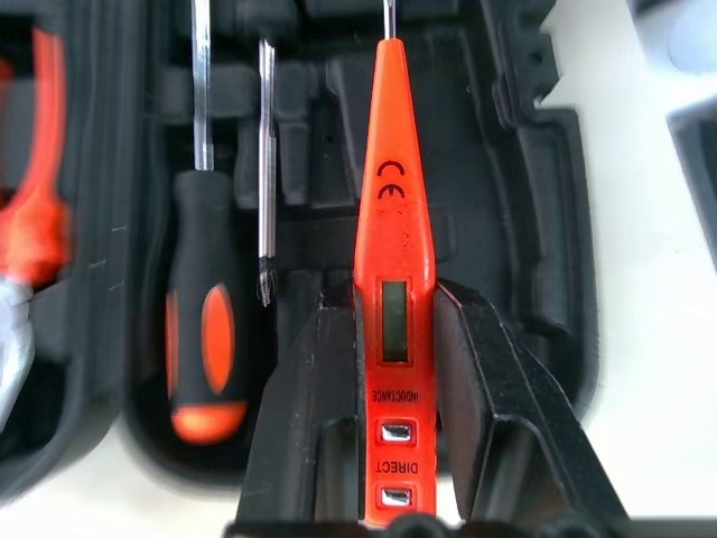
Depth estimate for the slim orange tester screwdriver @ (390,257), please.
0.092 meters

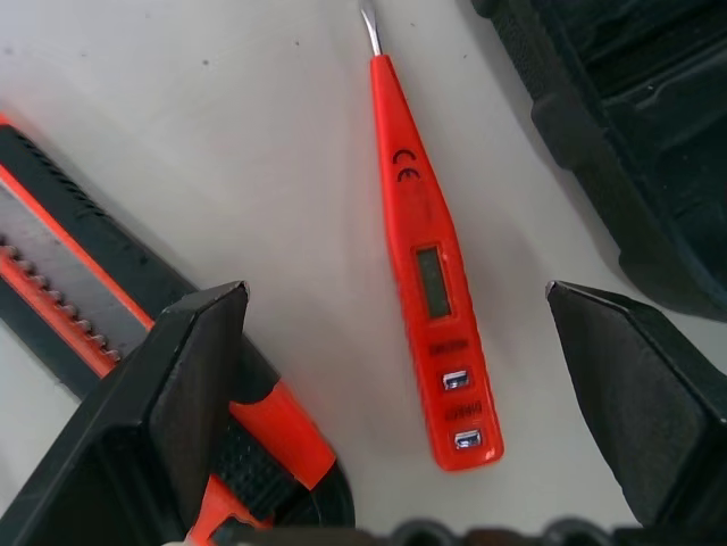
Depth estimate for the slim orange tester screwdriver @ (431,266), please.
0.110 meters

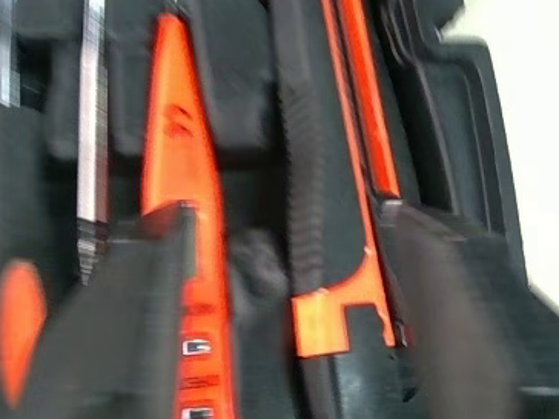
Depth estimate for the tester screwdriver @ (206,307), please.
0.131 meters

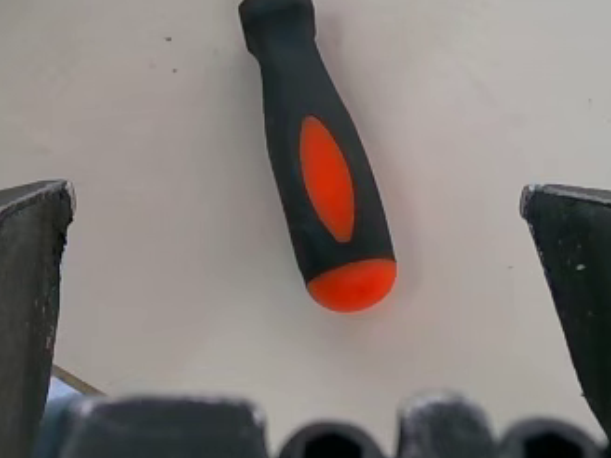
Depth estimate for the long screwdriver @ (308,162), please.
0.188 meters

